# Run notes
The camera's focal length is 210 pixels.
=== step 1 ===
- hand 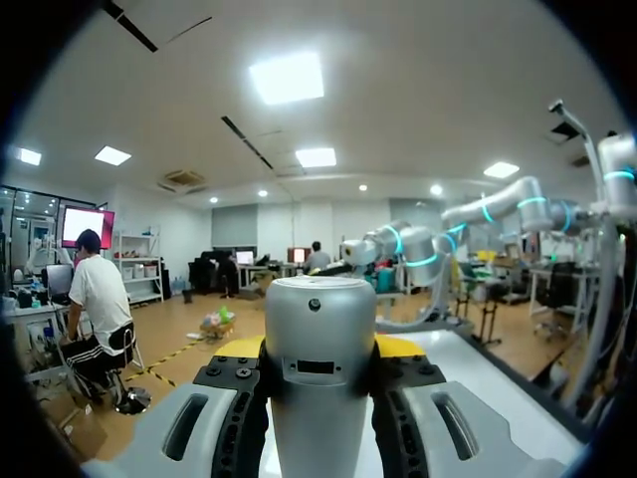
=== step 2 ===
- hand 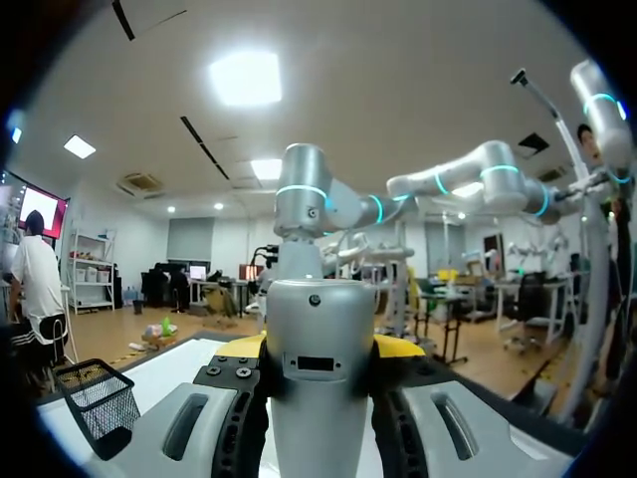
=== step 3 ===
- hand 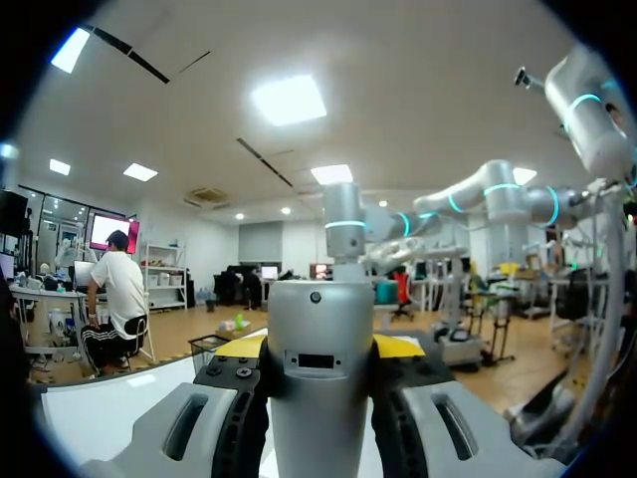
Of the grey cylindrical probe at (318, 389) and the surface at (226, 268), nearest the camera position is the grey cylindrical probe at (318, 389).
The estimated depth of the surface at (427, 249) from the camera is 1.82m.
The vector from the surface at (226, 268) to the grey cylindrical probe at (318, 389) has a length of 6.36m.
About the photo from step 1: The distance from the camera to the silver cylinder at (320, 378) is 0.07m.
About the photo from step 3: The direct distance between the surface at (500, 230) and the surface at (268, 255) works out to 5.94m.
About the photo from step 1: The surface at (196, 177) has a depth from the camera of 3.48m.
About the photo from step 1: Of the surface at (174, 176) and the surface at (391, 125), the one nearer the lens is the surface at (391, 125).
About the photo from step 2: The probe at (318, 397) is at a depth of 0.07m.
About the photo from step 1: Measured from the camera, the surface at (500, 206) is 0.56m away.
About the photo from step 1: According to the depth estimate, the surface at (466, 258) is 4.09m from the camera.
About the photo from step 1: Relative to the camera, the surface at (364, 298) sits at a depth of 0.08m.
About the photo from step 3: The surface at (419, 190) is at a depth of 3.85m.
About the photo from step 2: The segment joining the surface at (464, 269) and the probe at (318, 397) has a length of 5.04m.
